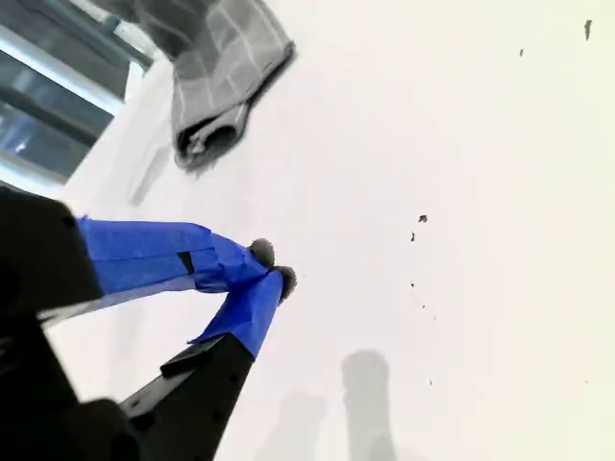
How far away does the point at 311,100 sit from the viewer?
0.294 meters

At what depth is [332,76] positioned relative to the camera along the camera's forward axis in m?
0.289

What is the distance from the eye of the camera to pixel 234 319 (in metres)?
0.110

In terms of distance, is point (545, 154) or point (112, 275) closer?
point (112, 275)

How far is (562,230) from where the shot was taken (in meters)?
0.143

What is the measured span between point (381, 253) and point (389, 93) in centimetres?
9.7

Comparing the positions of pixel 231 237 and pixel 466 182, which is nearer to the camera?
pixel 466 182

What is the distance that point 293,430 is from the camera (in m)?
0.183

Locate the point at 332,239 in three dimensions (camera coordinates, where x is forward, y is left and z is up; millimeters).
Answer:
(218, -11, -5)

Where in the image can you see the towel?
(217, 82)

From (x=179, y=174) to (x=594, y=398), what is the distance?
14.18 inches

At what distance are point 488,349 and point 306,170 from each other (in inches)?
6.04

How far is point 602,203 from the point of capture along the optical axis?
0.451 ft

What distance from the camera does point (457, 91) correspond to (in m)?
0.202

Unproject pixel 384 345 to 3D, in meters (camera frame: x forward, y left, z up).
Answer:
(0.171, -0.029, -0.045)

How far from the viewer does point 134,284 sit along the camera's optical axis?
0.269ft

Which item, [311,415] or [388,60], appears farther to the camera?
[388,60]

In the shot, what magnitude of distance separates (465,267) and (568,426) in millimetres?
60
